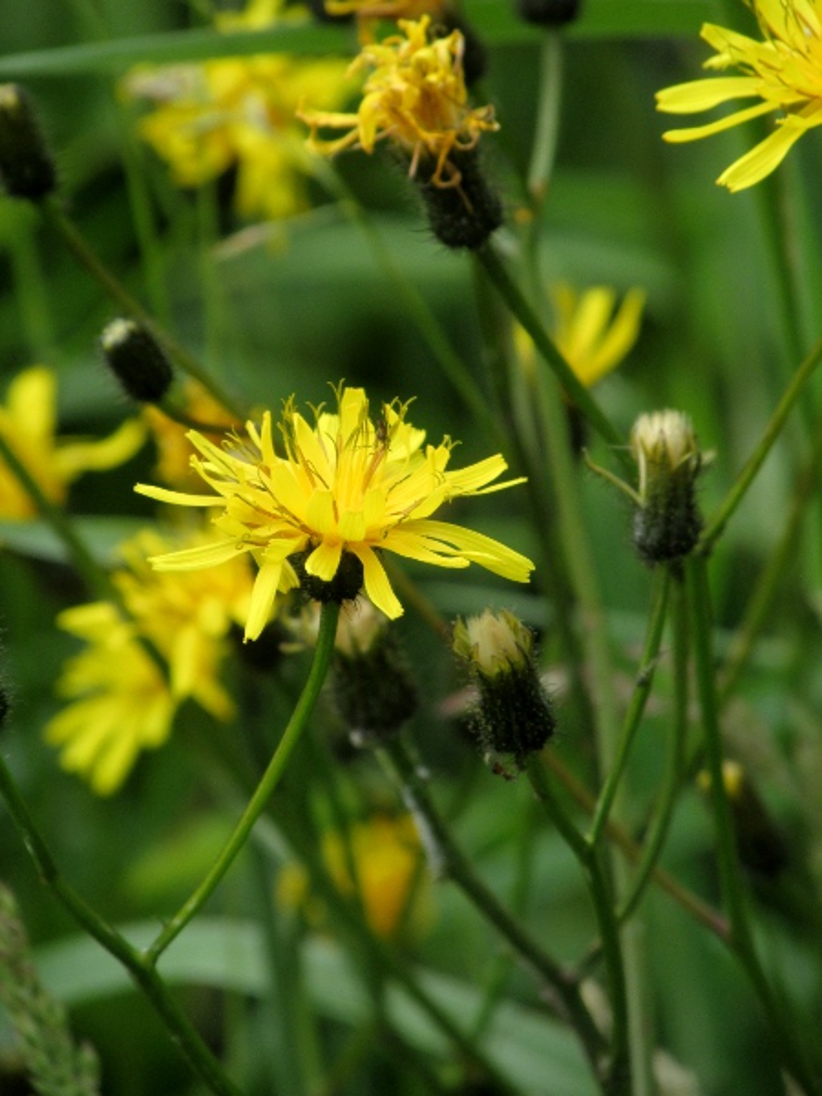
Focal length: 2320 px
Along whichever side is longest, how long is the flower bud at 505,687 in cm? Return JSON.
Answer:
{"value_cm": 1.1}
How far back from the lens is the flower bud at 505,687 in cm? Return JSON.
Answer:
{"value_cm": 15.4}
Before I go further, how long is the slender stem at 262,786 in cm? Return JSON.
Answer:
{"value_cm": 2.5}
